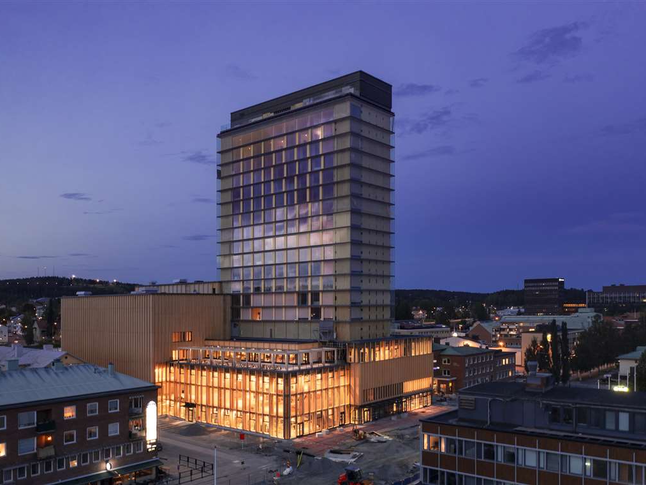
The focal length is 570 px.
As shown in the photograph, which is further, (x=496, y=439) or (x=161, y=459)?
(x=161, y=459)

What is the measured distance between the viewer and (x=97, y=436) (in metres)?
65.7

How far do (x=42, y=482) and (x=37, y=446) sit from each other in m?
3.85

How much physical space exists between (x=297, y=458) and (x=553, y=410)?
34.7 m

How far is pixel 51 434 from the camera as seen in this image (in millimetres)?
61860

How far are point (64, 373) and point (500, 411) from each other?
5055 cm

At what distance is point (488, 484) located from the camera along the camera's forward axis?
54.5 m

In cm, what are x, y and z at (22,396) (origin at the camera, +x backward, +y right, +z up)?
(-6122, -3281, -1677)

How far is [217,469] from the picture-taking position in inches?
2781

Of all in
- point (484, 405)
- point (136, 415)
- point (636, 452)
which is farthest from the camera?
point (136, 415)

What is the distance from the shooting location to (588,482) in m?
49.5

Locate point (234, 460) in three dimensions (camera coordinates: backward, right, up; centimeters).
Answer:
(-7511, -1167, -2882)

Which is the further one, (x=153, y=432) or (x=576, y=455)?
(x=153, y=432)

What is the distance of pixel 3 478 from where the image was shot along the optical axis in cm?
5797

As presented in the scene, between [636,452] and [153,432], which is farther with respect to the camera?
[153,432]

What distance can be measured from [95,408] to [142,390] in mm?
6220

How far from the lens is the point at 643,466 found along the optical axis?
47189mm

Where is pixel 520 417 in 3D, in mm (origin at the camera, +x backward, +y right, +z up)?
(-55510, 19080, -16837)

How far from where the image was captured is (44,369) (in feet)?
224

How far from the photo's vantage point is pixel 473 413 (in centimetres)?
5819

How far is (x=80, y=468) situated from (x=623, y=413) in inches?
2214

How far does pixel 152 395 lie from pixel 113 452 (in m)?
8.11

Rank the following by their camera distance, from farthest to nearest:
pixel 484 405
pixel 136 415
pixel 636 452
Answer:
pixel 136 415 → pixel 484 405 → pixel 636 452
